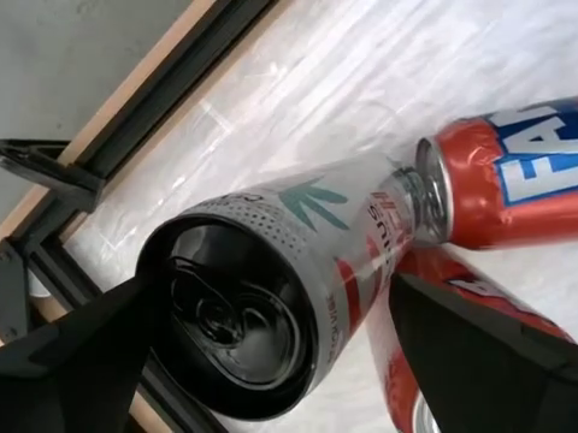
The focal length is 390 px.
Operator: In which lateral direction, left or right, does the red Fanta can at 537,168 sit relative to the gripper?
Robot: right
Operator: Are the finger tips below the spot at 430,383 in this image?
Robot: No.
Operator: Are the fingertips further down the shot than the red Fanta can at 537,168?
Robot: Yes.
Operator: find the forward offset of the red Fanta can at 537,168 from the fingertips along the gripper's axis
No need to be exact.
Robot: 6 cm along the approach axis.
